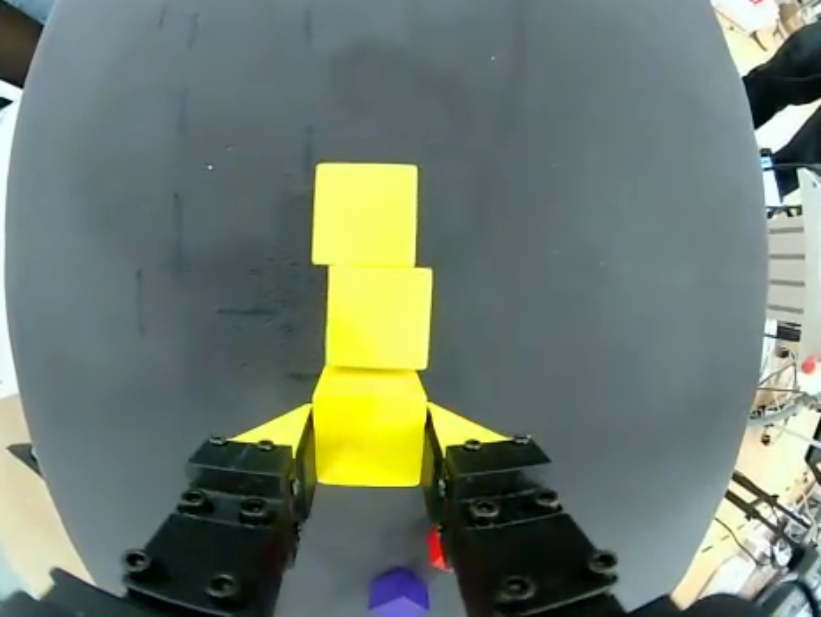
> Planning a pinch grasp on the yellow cube at (363, 226): how wide is it? Give it in centimeters.
~3.0 cm.
> Please identify which of the yellow cube at (363, 226) and the purple cube at (395, 587) is nearest the camera.
The yellow cube.
